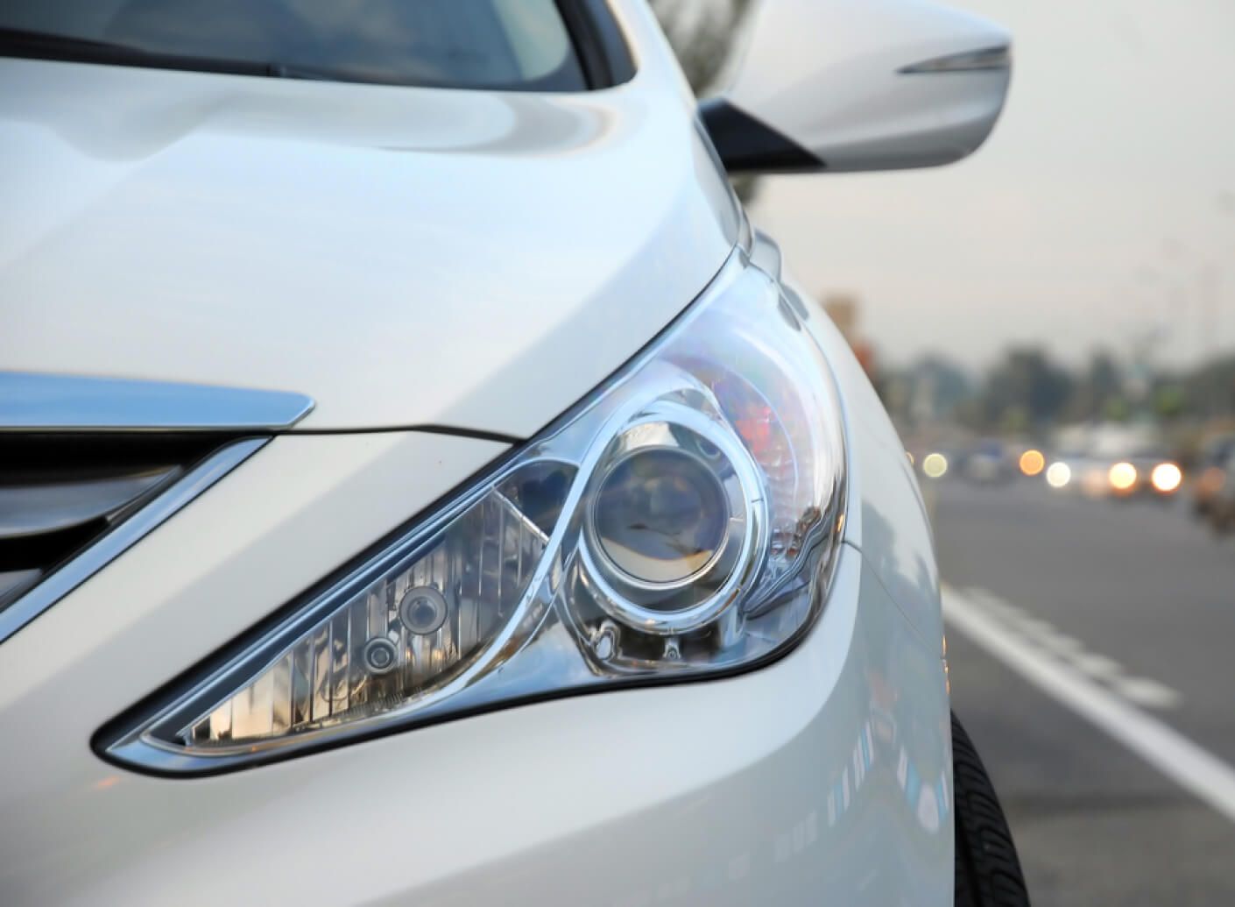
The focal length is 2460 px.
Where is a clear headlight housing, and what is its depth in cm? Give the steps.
Location: (565, 557)
Edge pixels: (126, 761), (836, 409)
Size in the image = √((836 - 126)² + (761 - 409)²) = 792 px
Physical size ≈ 53.0 cm
Distance = focal length × physical size / size in the image = 2460 × 53.0 / 792 = 164.6 cm
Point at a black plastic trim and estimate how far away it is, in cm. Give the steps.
Location: (752, 142)
Edge pixels: (699, 115), (822, 169)
Size in the image = √((822 - 699)² + (169 - 115)²) = 134 px
Physical size ≈ 12.5 cm
Distance = focal length × physical size / size in the image = 2460 × 12.5 / 134 = 229.5 cm
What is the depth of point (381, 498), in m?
1.608
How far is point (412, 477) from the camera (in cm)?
161.7
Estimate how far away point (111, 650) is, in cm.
154.6
